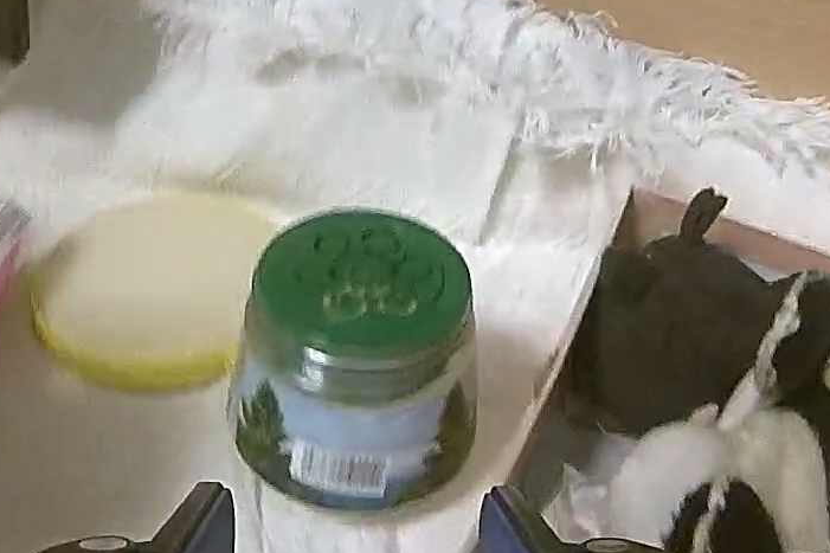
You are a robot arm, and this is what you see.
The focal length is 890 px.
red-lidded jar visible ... NO.
